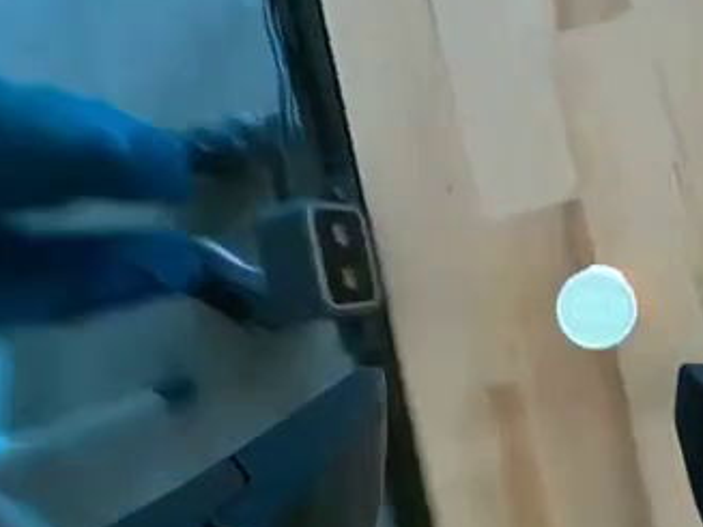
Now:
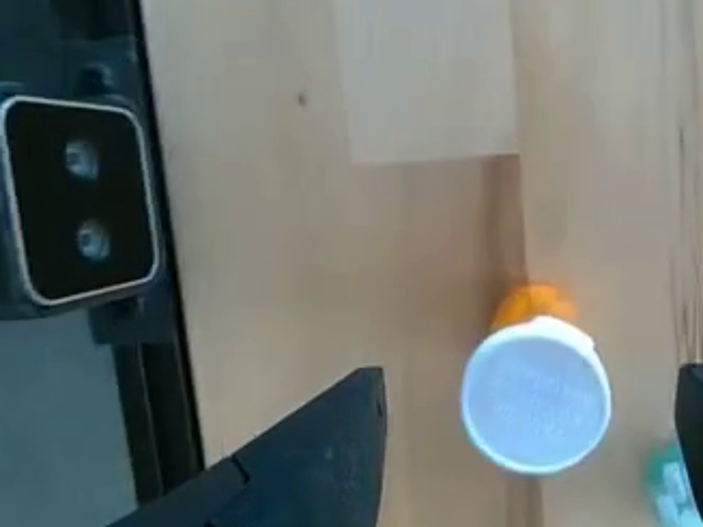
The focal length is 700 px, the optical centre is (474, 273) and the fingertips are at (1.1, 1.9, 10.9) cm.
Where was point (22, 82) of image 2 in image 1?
[310, 198]
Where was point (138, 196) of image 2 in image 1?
[365, 254]
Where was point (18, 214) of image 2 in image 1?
[320, 262]
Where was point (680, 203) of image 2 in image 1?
[684, 208]
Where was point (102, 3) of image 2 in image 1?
[331, 155]
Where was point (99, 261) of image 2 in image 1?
[353, 289]
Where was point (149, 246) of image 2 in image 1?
[371, 282]
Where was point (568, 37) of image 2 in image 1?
[599, 127]
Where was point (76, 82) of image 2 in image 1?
[327, 199]
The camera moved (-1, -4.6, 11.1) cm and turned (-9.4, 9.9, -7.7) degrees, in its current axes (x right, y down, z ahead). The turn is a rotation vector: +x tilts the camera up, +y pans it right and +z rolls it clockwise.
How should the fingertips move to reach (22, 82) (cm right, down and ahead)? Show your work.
In image 1: (310, 198)
Lens distortion: small
Corrected for the turn = (310, 198) rotated by (9.4, -9.9, 7.7) degrees = (188, 38)
Disparity in x = 188 - 22 = 166 px
Pixels from centre = 188 - 474 = -286 px
Depth = (focal length · move right - pixels from centre · move ahead) / disparity = (700 · (-1) - (-286) · 11.1) / 166 = (-700 - (-3174.6)) / 166 = 2474.6 / 166 = 14.9 cm
Right of the camera ≈ -9.8 cm
Down from the camera ≈ -4.1 cm
From the fingertips = (right, down, depth) - fingertips = (-9.8, -4.1, 14.9) - (1.1, 1.9, 10.9) = (-10.9, -6.0, 4.0) cm
If I closed now, would that point be between the fingertips? no
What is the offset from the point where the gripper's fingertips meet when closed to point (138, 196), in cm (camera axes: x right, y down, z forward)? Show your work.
In image 1: (365, 254)
Lens distortion: small
Corrected for the turn = (365, 254) rotated by (9.4, -9.9, 7.7) degrees = (245, 110)
Disparity in x = 245 - 138 = 107 px
Pixels from centre = 245 - 474 = -229 px
Depth = (focal length · move right - pixels from centre · move ahead) / disparity = (700 · (-1) - (-229) · 11.1) / 107 = (-700 - (-2541.9)) / 107 = 1841.9 / 107 = 17.2 cm
Right of the camera = (x - centre x) · depth / focal length = (138 - 474) · 17.2 / 700 = -8.3 cm
Down from the camera = (y - centre y) · depth / focal length = (196 - 273) · 17.2 / 700 = -1.9 cm
From the fingertips = (right, down, depth) - fingertips = (-8.3, -1.9, 17.2) - (1.1, 1.9, 10.9) = (-9.4, -3.8, 6.3) cm
If I closed now, would that point be between the fingertips? no
